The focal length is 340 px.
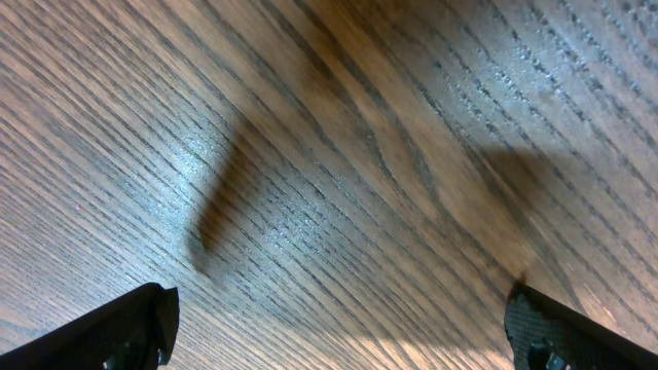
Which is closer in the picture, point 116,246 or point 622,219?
point 622,219

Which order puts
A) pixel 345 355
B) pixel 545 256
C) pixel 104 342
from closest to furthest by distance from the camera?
pixel 104 342 → pixel 545 256 → pixel 345 355

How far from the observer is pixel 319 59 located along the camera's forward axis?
73 millimetres

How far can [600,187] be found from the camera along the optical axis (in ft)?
0.26

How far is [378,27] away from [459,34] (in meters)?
0.02

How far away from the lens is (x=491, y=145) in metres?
0.08

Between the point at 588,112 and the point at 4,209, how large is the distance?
165 mm

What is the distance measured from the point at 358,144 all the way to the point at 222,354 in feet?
0.33

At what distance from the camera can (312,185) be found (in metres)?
0.09

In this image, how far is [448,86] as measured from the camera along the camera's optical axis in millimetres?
73

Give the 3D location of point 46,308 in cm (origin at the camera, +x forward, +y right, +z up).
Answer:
(12.7, -10.9, -4.7)

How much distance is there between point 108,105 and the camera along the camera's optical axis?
0.09 metres

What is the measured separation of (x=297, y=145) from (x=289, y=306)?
0.06 m

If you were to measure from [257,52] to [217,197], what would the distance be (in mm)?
41

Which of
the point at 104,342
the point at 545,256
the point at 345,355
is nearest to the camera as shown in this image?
the point at 104,342

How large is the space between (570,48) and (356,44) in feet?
0.14

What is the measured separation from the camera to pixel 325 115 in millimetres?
79

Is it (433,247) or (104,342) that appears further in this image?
(433,247)

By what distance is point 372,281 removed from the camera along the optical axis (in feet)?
0.33

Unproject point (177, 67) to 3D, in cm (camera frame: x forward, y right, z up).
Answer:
(7.8, -3.6, 2.8)

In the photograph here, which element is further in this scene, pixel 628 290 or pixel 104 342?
pixel 628 290

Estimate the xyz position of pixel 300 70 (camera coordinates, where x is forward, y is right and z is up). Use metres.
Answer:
(0.075, -0.007, 0.026)

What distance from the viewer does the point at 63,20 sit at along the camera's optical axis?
0.08 m
